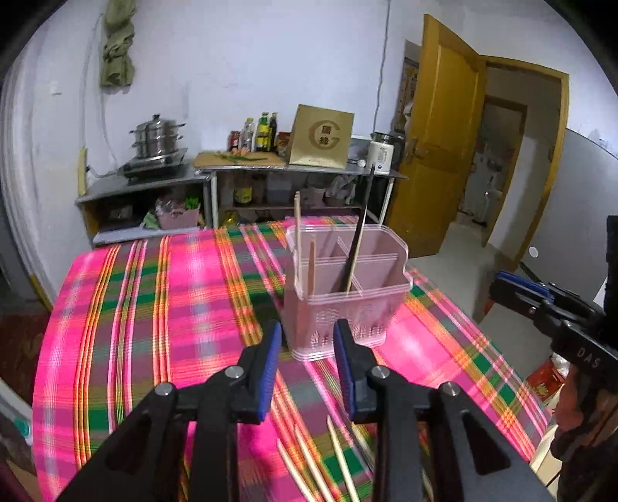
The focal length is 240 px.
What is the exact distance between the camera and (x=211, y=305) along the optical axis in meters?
0.350

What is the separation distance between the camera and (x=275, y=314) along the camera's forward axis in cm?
35.8

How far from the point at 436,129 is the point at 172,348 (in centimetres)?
177.8

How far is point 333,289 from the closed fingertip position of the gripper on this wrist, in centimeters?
16.8

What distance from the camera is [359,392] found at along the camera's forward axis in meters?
0.068

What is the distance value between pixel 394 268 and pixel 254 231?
0.357 m

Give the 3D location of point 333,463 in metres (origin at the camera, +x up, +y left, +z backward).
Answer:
(-0.210, -0.029, -0.186)

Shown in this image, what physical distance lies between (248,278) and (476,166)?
3885 millimetres

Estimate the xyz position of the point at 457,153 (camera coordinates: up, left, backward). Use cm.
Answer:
(87.3, -118.9, -143.3)

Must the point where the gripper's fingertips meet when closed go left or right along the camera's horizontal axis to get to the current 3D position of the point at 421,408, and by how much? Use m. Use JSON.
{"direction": "right", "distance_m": 0.037}

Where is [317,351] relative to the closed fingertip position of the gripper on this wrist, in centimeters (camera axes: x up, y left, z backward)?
(-7.9, -1.6, -16.9)

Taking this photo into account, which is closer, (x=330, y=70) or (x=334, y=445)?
(x=334, y=445)

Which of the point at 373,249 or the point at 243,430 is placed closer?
the point at 243,430

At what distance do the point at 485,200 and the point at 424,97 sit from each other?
305.0 cm

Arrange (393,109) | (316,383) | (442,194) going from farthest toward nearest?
1. (442,194)
2. (393,109)
3. (316,383)

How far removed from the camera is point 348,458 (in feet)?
0.627

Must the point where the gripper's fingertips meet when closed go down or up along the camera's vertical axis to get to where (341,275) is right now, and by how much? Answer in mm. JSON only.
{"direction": "up", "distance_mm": 23}

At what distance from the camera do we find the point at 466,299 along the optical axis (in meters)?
1.548

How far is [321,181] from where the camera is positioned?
5.064 ft

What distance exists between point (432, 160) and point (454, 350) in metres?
1.520

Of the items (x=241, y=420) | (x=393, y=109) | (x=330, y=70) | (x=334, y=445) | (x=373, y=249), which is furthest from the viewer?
(x=393, y=109)

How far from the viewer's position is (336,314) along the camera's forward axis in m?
0.260

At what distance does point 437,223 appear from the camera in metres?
1.806

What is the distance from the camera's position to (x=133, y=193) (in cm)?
98.9

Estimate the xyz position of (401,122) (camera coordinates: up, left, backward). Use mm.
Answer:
(1094, -736, -1483)

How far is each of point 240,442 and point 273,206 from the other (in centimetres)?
140.8

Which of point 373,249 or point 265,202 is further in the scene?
point 265,202
